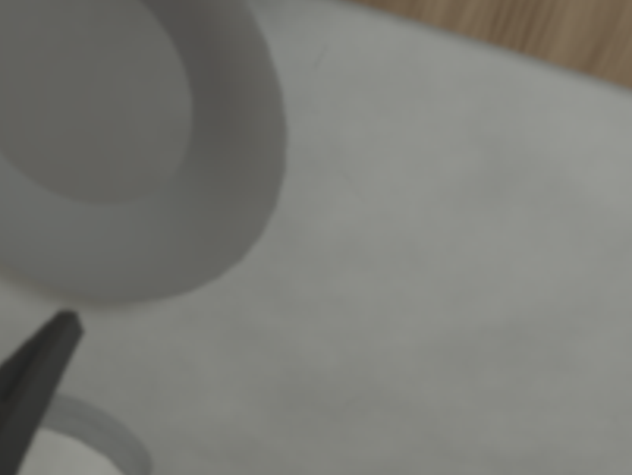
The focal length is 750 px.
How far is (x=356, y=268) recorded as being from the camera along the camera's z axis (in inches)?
12.09

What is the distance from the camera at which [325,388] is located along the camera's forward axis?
35.8 centimetres

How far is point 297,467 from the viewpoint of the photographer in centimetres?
40.5

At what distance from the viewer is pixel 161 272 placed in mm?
305

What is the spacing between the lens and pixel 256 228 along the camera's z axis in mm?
276

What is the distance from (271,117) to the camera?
24.7 cm

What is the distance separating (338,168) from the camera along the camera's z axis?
279mm
